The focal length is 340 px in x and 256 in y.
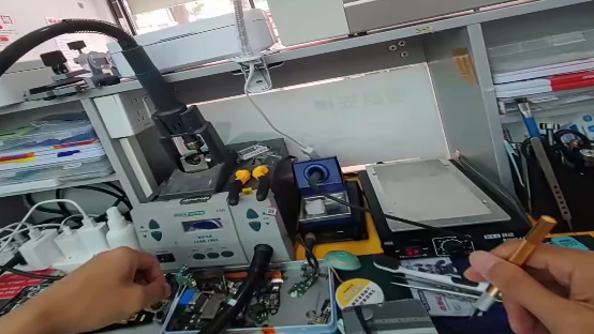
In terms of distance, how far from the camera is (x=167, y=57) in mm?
418

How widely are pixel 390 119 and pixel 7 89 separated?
63.1 centimetres

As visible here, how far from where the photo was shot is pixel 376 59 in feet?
1.880

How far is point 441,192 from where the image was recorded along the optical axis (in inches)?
19.80

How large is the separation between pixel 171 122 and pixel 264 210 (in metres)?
0.191

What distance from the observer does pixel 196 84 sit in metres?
0.615

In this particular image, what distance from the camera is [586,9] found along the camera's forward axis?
44.5cm

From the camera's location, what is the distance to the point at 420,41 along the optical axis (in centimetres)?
54.3

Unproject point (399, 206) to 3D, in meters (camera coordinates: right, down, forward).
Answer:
(0.130, 0.060, 0.497)

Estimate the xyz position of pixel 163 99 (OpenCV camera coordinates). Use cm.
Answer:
(-17.8, -11.5, 43.6)

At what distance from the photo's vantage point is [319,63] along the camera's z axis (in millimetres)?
585

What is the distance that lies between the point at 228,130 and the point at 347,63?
286 mm

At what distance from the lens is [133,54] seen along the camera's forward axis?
0.372 m

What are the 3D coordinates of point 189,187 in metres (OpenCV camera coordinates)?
(-0.142, 0.034, 0.472)

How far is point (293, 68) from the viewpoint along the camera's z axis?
0.591m
